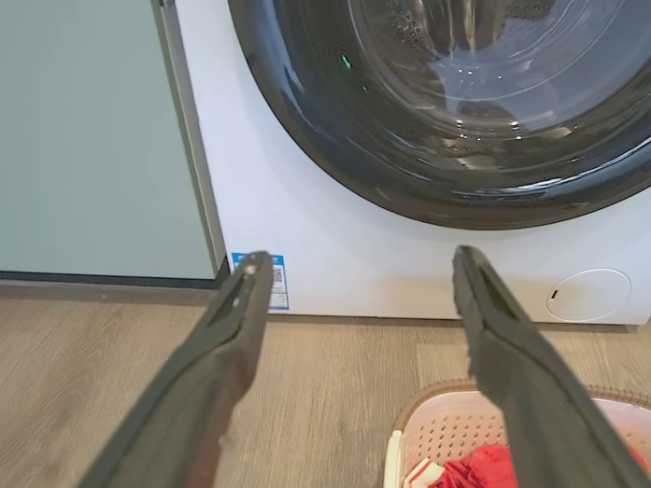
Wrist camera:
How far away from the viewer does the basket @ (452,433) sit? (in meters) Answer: In camera coordinates, the basket @ (452,433) has a depth of 0.489 meters.
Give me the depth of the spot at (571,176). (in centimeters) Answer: Along the camera's viewing axis, the spot at (571,176) is 44.1 centimeters out.
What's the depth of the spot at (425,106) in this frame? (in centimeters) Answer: The camera is separated from the spot at (425,106) by 45.2 centimeters.
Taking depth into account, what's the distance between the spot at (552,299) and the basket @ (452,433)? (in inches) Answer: The basket @ (452,433) lies at a distance from the spot at (552,299) of about 9.9 inches.
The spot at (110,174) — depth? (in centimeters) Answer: Relative to the camera, the spot at (110,174) sits at a depth of 55.1 centimeters.
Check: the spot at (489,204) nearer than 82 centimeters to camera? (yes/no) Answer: yes
